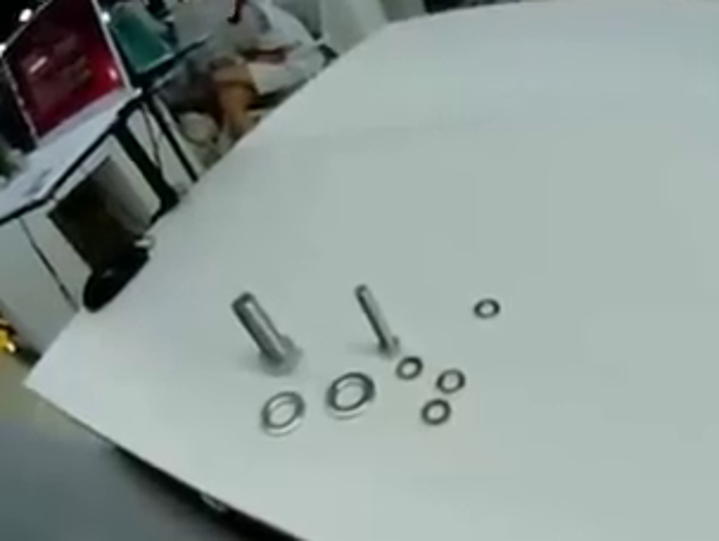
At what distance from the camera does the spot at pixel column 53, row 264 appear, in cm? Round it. Approximately 205 centimetres.
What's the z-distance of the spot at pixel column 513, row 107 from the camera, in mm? The spot at pixel column 513, row 107 sits about 588 millimetres away.
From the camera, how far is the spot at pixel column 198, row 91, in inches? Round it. I'd say 100 inches.
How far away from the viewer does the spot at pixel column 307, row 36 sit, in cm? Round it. About 247 centimetres.
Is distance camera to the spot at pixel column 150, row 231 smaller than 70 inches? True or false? True
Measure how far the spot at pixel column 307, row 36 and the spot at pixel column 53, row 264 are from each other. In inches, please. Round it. Approximately 68 inches.
